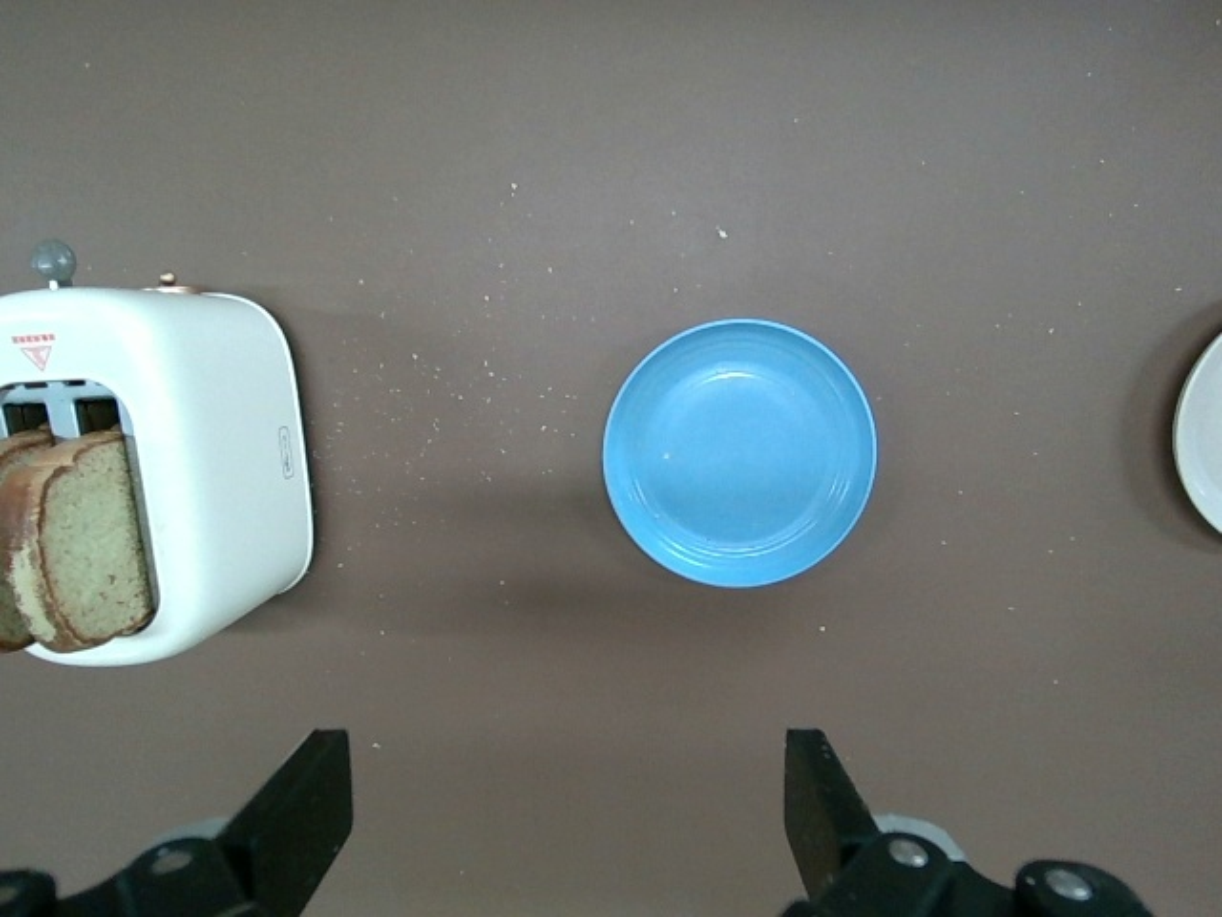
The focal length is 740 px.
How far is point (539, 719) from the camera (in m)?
0.61
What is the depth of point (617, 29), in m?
0.51
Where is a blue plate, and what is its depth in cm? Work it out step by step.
Position in the image: (739, 453)
Edges: (602, 453), (877, 453)
Size in the image = 877 - 602 = 275 px
True size ≈ 20.0 cm
Depth = focal length · true size / size in the image = 740 · 20.0 / 275 = 53.8 cm
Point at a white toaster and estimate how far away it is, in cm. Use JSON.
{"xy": [212, 461], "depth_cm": 44.3}
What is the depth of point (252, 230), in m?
0.55
